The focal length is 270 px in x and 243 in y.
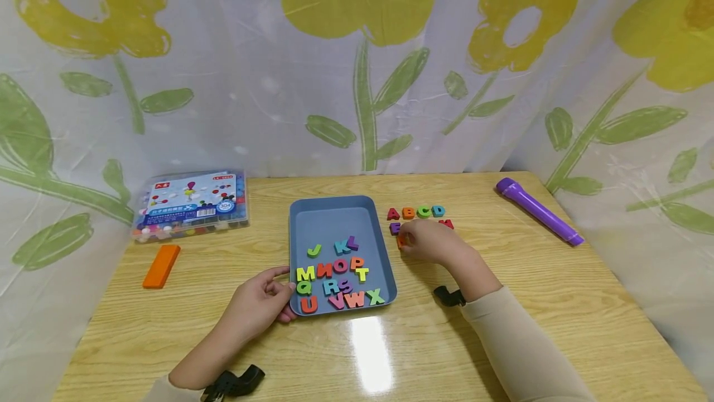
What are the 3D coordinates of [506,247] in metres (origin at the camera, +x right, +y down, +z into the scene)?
(0.319, 0.115, 0.615)

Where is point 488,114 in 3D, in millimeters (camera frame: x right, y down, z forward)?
(272, -214, 597)

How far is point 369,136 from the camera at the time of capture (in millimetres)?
604

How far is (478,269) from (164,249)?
577mm

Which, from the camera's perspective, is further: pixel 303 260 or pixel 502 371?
pixel 303 260

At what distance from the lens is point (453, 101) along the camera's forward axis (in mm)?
559

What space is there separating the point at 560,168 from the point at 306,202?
65.8 cm

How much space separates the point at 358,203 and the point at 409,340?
328 mm

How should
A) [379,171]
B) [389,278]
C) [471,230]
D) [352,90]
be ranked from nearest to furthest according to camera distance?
[352,90] → [389,278] → [471,230] → [379,171]

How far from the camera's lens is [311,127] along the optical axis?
54.8 centimetres

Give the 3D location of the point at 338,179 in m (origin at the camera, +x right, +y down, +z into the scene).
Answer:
(-0.072, -0.067, 0.720)

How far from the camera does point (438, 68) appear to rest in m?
0.51

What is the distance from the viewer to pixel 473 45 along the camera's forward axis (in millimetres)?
475

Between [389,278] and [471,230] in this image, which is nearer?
[389,278]

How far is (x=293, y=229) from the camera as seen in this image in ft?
1.96

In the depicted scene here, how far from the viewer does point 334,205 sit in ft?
2.07

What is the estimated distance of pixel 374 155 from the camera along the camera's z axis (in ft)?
2.21

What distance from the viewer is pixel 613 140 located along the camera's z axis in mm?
567

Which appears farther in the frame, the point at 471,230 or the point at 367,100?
the point at 471,230

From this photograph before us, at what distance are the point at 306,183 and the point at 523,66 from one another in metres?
0.54

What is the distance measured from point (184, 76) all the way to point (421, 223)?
19.25 inches

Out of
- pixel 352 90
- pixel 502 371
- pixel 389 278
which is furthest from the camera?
pixel 389 278

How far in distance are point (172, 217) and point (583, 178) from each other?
0.92 meters
